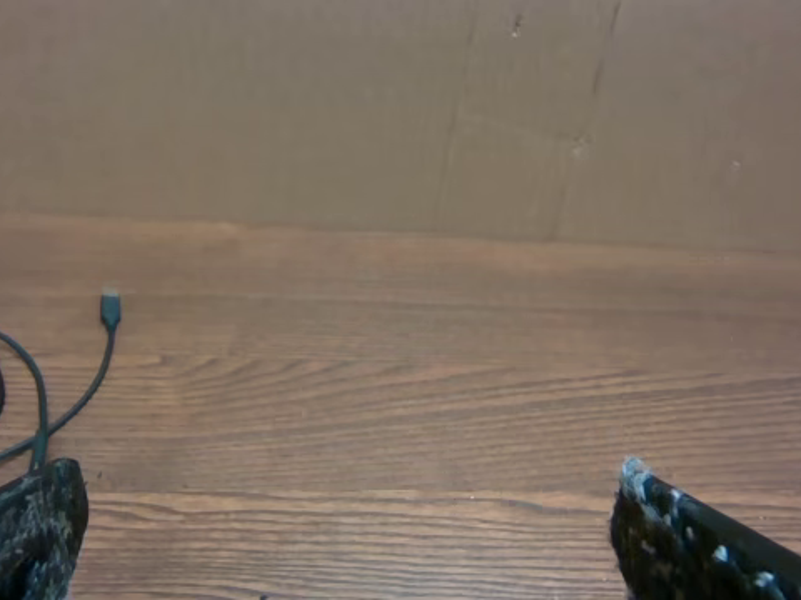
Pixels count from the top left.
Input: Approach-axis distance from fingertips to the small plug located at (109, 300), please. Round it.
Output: The small plug located at (109, 300) is 30 centimeters ahead.
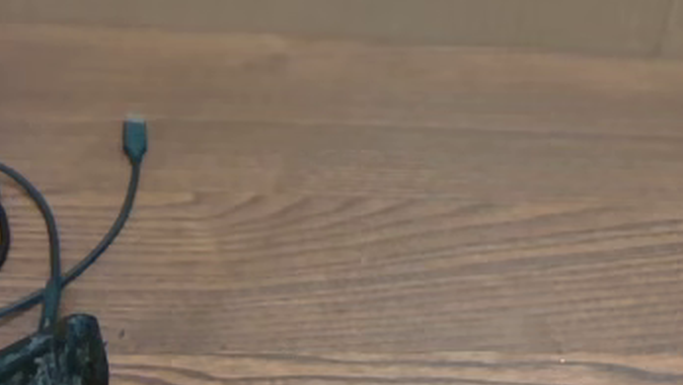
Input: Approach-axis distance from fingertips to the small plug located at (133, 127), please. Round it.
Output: The small plug located at (133, 127) is 30 centimeters ahead.
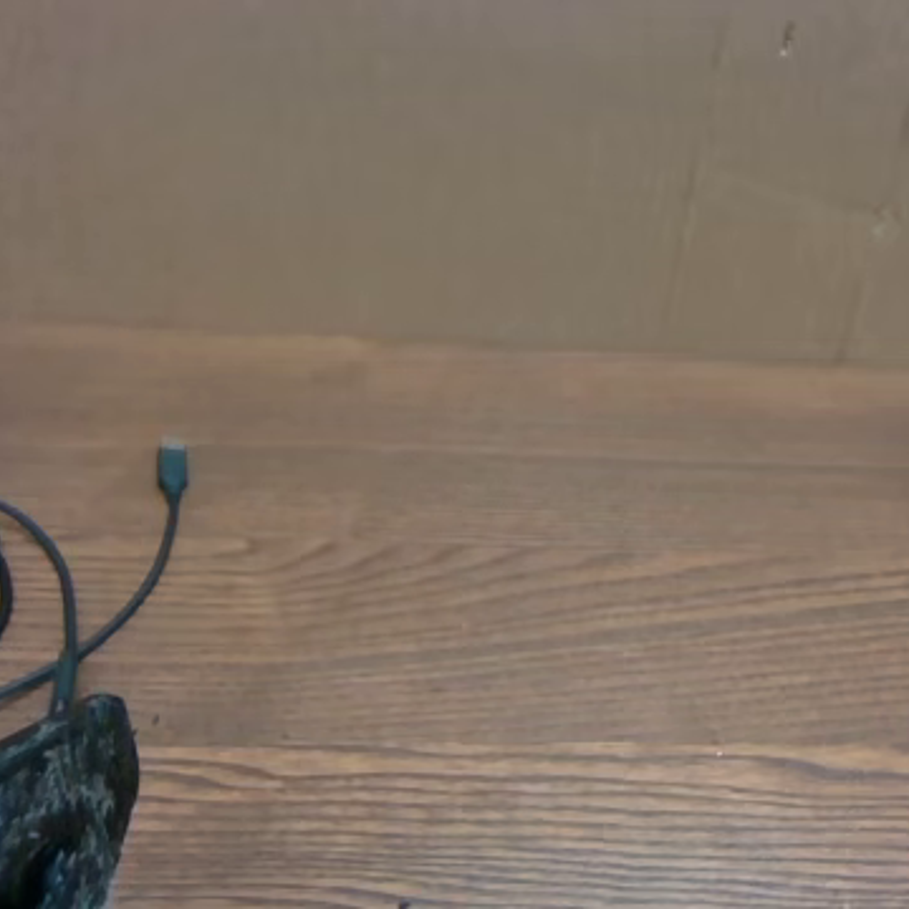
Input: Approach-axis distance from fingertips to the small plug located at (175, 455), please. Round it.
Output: The small plug located at (175, 455) is 31 centimeters ahead.
